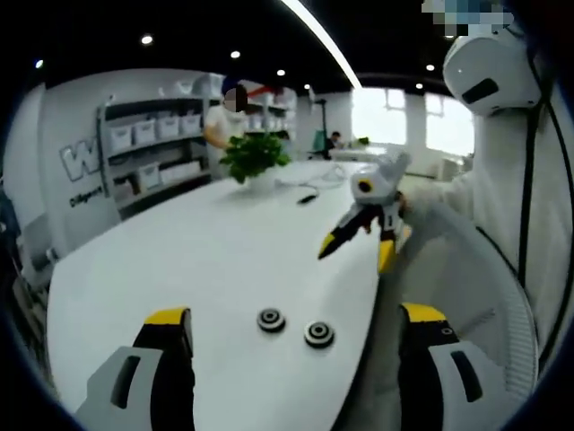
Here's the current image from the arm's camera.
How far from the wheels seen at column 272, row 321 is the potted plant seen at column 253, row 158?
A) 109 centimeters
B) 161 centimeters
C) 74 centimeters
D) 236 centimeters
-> C
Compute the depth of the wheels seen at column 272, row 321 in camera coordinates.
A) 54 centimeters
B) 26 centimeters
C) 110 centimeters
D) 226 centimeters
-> B
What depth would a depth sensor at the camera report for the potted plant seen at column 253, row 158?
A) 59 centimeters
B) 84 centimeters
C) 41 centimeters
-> B
